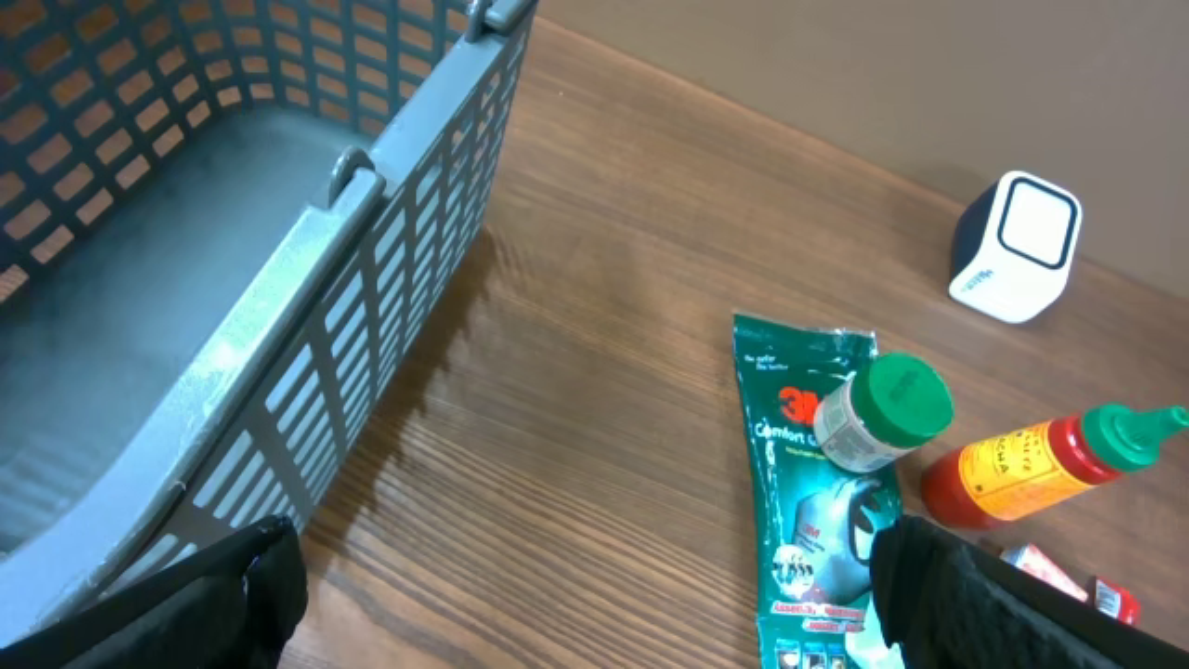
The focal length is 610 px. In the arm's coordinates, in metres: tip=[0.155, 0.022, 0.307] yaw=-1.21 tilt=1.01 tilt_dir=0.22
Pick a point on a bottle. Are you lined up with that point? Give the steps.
Bottle: pixel (1009, 474)
Where the gripper would land if it went straight down: (477, 653)
Offset right in the picture ≈ 0.348 m
Offset up in the picture ≈ 0.111 m
Picture right, in the arm's axes = (cos(yaw), sin(yaw)) = (cos(-1.21), sin(-1.21)) = (0.353, -0.936)
Picture up, in the arm's axes = (-sin(yaw), cos(yaw)) = (0.936, 0.353)
Move = offset right × picture right + offset up × picture up = 0.348 × (0.353, -0.936) + 0.111 × (0.936, 0.353) = (0.227, -0.287) m
Goal = tip + move = (0.155, 0.022) + (0.227, -0.287) = (0.382, -0.265) m
Length of the move = √(0.227² + (-0.287)²) = 0.366 m
Lined up (within 0.02 m)? 0.366 ≥ 0.02, so no
